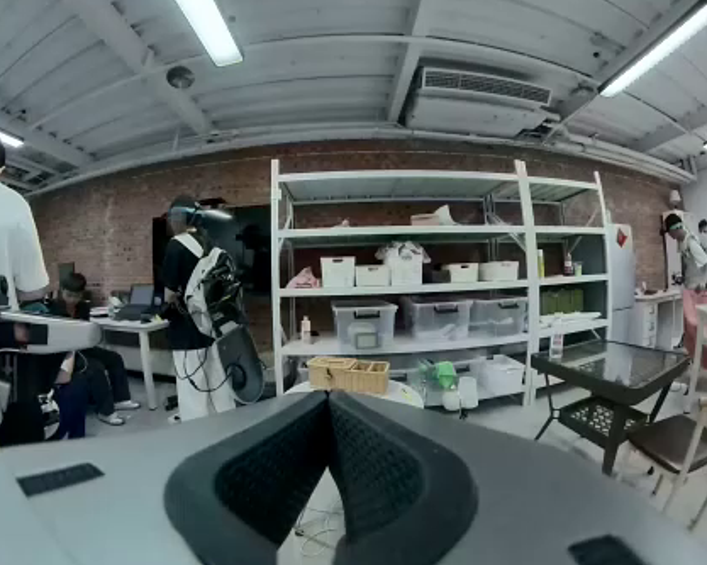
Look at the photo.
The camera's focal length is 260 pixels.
| depth of the wicker basket at (x=348, y=374) | 0.90 meters |
| depth of pixel (x=329, y=350) | 1.74 meters |
| depth of pixel (x=331, y=260) | 1.78 meters |
| depth of pixel (x=307, y=53) | 1.58 meters |
| depth of pixel (x=251, y=307) | 2.32 meters |
| depth of pixel (x=473, y=102) | 1.82 meters |
| pixel (x=421, y=301) z distance from camera | 2.17 meters |
| measured distance pixel (x=421, y=301) to the wicker basket at (x=348, y=374) | 1.41 meters |
